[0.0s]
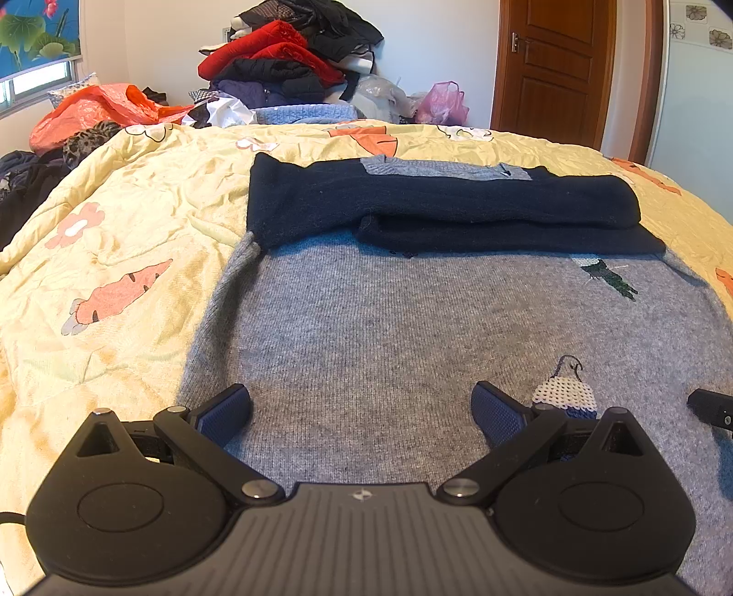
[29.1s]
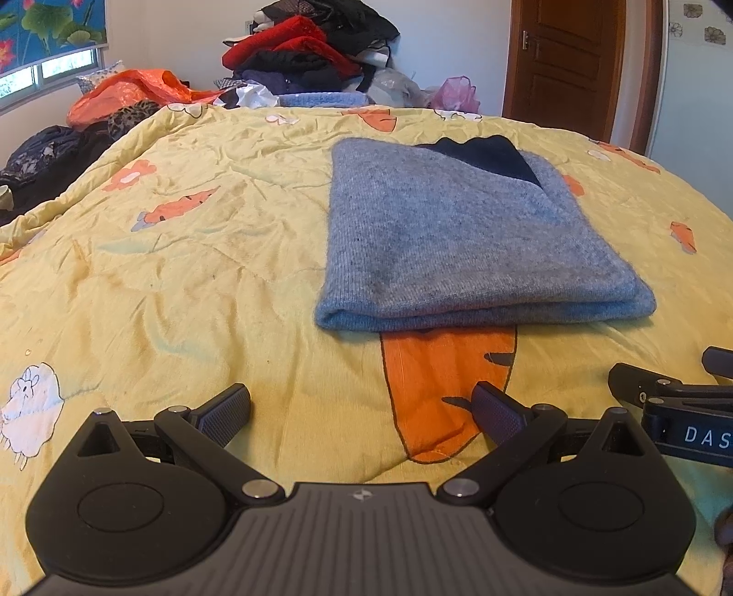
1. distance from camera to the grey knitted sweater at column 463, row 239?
roughly 21.0 centimeters
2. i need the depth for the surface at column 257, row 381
roughly 15.5 centimeters
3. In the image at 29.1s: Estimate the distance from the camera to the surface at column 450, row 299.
roughly 16.8 centimeters
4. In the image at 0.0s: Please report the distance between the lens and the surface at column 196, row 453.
roughly 6.9 centimeters
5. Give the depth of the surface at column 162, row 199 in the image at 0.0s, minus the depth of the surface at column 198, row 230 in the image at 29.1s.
6.3 centimeters
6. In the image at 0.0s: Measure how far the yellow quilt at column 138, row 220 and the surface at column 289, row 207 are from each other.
roughly 17.2 centimeters
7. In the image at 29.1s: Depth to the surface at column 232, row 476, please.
roughly 6.4 centimeters
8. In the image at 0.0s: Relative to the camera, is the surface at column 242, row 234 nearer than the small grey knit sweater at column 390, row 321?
no
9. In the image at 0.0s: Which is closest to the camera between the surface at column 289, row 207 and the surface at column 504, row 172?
the surface at column 289, row 207
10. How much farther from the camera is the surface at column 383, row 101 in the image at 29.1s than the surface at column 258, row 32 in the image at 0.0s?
46.2 centimeters
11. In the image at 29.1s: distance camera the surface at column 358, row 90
roughly 160.3 centimeters
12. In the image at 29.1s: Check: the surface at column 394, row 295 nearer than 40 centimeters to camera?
yes
